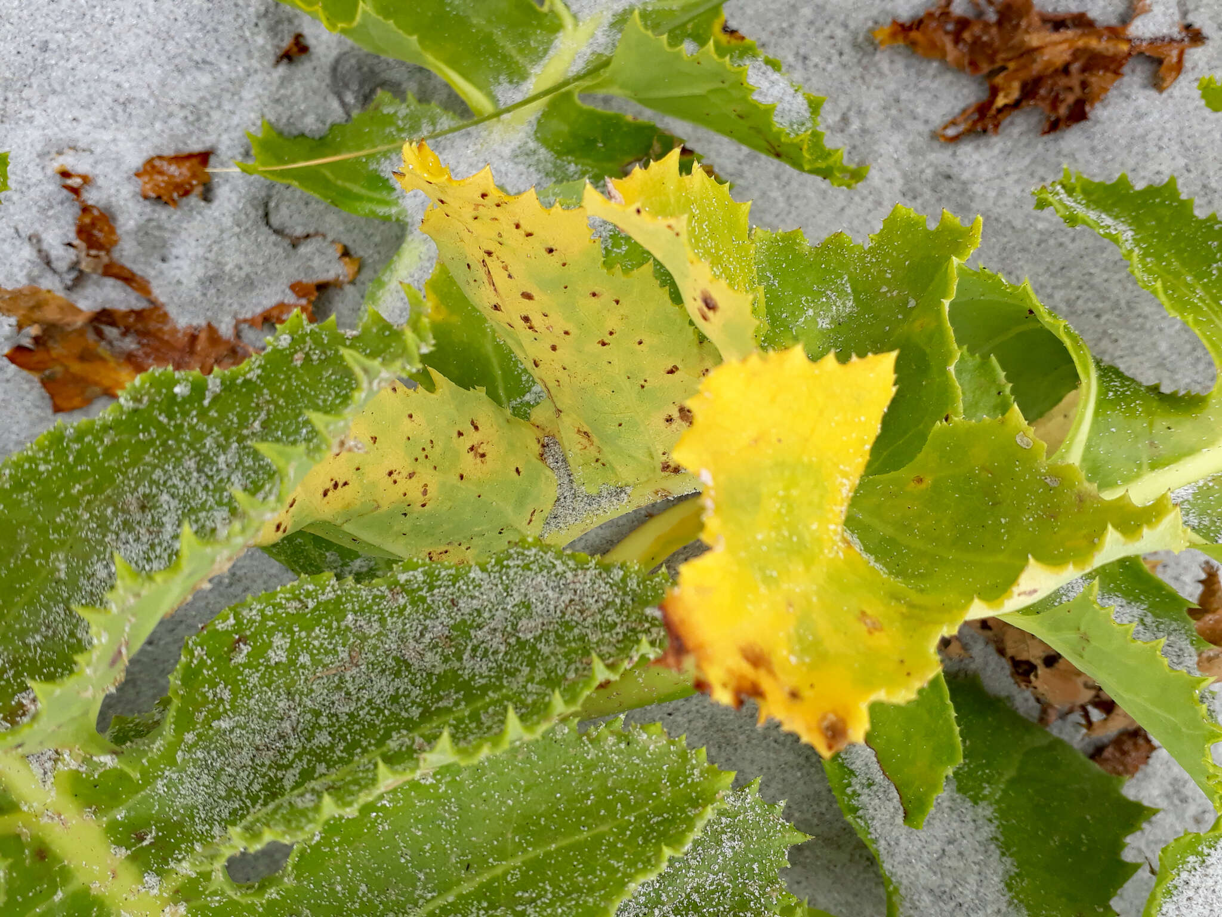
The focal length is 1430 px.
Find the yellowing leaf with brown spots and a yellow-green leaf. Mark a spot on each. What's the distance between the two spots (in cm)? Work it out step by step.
Yellowing leaf with brown spots: at (795, 549), depth ≈ 23.1 cm
Yellow-green leaf: at (571, 325), depth ≈ 27.3 cm
Gap in the image plane ≈ 5.5 cm
Depth gap = 27.3 - 23.1 = 4.2 cm
Straight-line distance = sqrt(gap in the image plane^2 + depth gap^2) = sqrt(5.5^2 + 4.2^2) = 6.9 cm
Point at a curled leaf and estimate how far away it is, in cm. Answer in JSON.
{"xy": [173, 176], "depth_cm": 34.7}
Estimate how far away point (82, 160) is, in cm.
34.3
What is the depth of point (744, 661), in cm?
22.1
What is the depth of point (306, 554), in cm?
31.8
